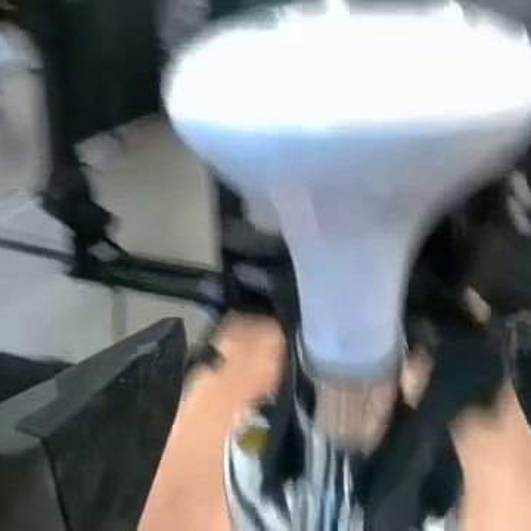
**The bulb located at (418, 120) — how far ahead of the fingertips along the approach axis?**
16 mm.

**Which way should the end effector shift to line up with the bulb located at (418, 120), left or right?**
Right.

